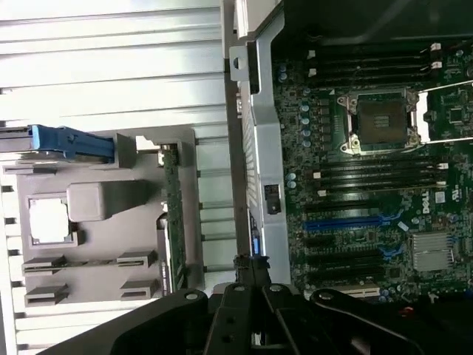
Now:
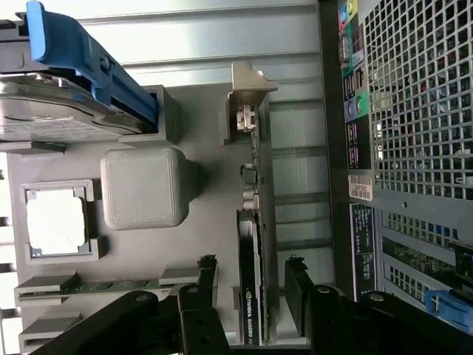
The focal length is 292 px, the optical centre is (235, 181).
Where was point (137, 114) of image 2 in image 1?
[96, 155]
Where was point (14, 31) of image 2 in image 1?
[26, 133]
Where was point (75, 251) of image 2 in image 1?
[62, 240]
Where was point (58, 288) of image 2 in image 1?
[50, 264]
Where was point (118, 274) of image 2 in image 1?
[92, 256]
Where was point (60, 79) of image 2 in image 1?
[47, 151]
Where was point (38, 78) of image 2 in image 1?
[37, 152]
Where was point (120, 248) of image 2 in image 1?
[93, 238]
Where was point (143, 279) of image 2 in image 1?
[108, 259]
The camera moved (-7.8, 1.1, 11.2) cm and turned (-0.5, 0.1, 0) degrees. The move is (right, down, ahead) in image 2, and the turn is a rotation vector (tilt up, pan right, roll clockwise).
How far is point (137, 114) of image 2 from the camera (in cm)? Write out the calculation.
Match in image 1: (96, 155)
Lens distortion: small
Without the rotation = (96, 155) rotated by (0.5, -0.1, 0) degrees = (95, 152)
Shift in x = 95 - 137 = -42 px
Pixels from centre = 95 - 235 = -140 px
Depth = (focal length × move right - pixels from centre × move ahead) / shift = (292 × (-7.8) - (-140) × 11.2) / (-42) = (-2277.6 - (-1568)) / (-42) = -709.6 / (-42) = 16.9 cm
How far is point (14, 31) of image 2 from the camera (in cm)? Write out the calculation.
Match in image 1: (26, 133)
Lens distortion: small
Without the rotation = (26, 133) rotated by (0.5, -0.1, 0) degrees = (25, 130)
Shift in y = 130 - 31 = 99 px
Pixels from centre = 130 - 181 = -51 px
Depth = (focal length × move down - pixels from centre × move ahead) / shift = (292 × 1.1 - (-51) × 11.2) / 99 = (321.2 - (-571.2)) / 99 = 892.4 / 99 = 9.0 cm
